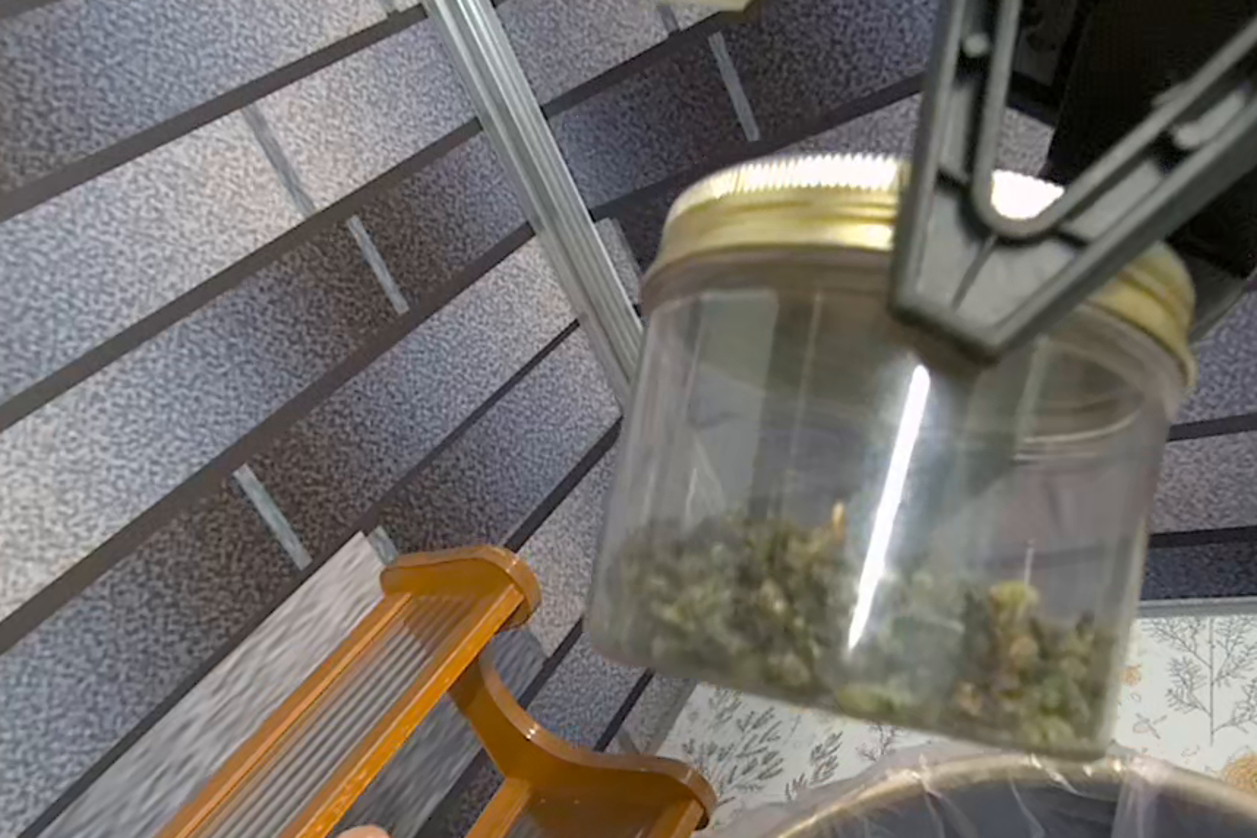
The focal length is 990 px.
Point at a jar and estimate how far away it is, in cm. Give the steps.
Position in the image: (875, 505)
Opposite edges: (637, 382), (1150, 501)
Apparent size = sqrt((1150 - 637)**2 + (501 - 382)**2) = 527 px
True size ~ 7.2 cm
Distance = focal length * true size / apparent size = 990 * 7.2 / 527 = 13.5 cm
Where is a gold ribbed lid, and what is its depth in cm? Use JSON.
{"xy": [796, 201], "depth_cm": 12.7}
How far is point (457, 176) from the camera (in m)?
0.769
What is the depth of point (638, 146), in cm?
76.3
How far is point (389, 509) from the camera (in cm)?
69.9
